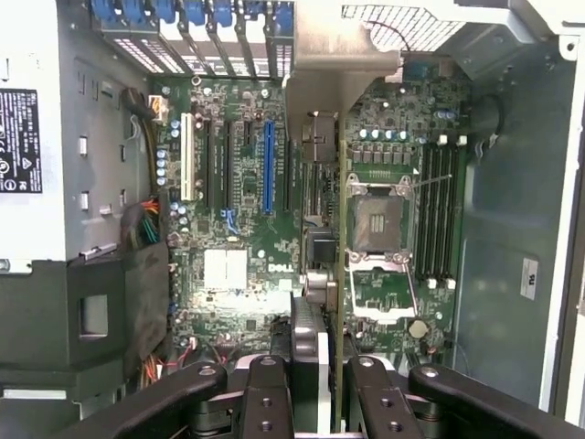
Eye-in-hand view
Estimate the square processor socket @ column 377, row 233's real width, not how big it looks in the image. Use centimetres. about 4.8 cm
